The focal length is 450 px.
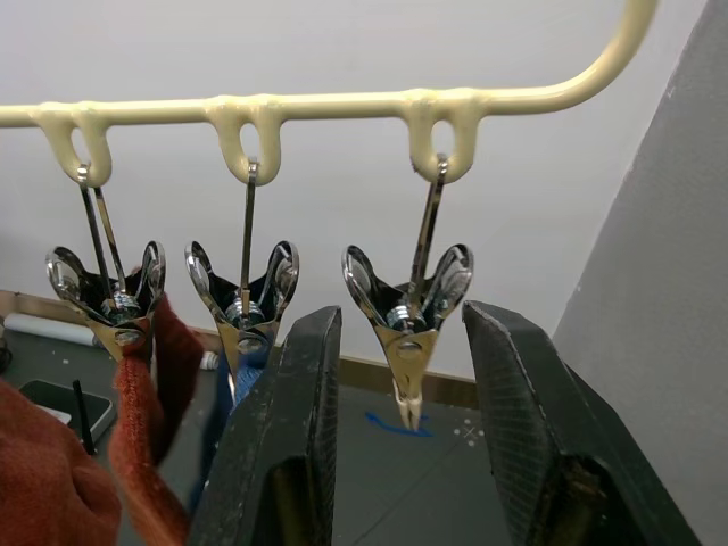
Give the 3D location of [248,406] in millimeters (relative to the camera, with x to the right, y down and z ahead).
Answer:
(-19, 22, 71)

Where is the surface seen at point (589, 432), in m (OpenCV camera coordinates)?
(0.032, 0.023, 0.063)

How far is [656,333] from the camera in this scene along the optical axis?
67.6cm

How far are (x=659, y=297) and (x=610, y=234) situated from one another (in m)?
0.168

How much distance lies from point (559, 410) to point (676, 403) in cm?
72.3

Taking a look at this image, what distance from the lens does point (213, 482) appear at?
0.060 m

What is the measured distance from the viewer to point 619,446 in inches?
2.46

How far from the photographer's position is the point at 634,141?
736 mm

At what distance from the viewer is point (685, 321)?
62.3cm

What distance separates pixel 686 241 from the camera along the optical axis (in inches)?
24.91

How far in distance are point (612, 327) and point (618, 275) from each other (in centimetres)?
9.2

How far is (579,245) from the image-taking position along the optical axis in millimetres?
843

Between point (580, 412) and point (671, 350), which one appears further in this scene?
point (671, 350)

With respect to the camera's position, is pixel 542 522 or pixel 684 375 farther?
pixel 684 375

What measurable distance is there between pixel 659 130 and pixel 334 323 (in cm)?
80.9

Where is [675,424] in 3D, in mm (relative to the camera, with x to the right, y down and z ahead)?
(446, 223, 631)

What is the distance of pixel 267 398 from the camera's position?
0.071 meters

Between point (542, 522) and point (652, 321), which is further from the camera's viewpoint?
point (652, 321)

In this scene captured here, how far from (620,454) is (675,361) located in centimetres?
71.6

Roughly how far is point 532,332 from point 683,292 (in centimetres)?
69.7

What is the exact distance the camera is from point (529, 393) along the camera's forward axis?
0.069 meters
